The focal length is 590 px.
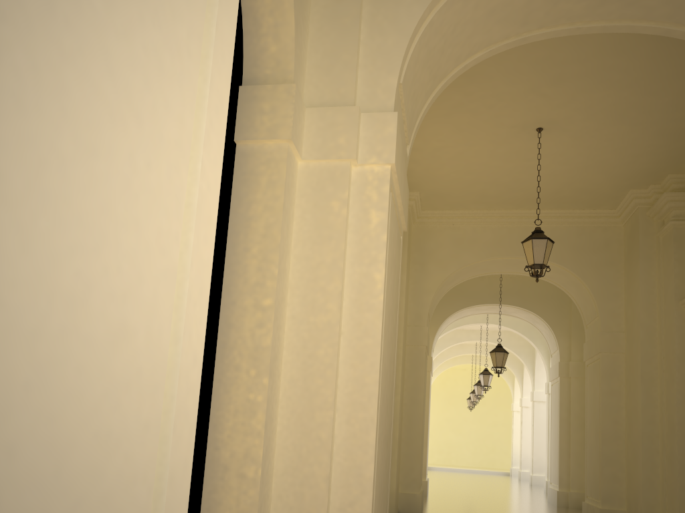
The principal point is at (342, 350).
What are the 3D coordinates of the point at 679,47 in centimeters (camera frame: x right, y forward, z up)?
(424, 735, 380)

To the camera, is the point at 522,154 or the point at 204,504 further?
the point at 522,154

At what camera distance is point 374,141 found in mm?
4503

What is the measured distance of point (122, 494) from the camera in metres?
0.91

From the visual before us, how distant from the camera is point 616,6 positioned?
5461 millimetres

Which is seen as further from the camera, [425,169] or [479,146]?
[425,169]

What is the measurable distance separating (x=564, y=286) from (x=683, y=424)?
4.50 metres

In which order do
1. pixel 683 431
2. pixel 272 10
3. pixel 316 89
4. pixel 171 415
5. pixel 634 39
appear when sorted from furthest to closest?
pixel 683 431 > pixel 634 39 > pixel 316 89 > pixel 272 10 > pixel 171 415

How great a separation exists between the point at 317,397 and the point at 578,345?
14025 millimetres

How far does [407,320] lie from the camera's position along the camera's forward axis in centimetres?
1280

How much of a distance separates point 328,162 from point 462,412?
116 feet

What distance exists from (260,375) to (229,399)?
0.27 m

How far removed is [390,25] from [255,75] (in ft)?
3.98

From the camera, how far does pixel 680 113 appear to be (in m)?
8.74

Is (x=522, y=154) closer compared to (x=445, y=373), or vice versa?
(x=522, y=154)

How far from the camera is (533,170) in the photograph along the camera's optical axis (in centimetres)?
1084

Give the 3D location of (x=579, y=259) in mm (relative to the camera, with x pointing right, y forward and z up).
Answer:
(5055, 12487, 1928)

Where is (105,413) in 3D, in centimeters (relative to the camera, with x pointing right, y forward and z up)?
(-34, 85, -9)

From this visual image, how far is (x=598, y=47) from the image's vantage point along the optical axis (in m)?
7.43

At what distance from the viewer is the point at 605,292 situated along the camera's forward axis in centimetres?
1229

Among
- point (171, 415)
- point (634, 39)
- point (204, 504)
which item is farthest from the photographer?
point (634, 39)

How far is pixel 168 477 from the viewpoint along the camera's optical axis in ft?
3.46

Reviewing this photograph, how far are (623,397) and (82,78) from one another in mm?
12744
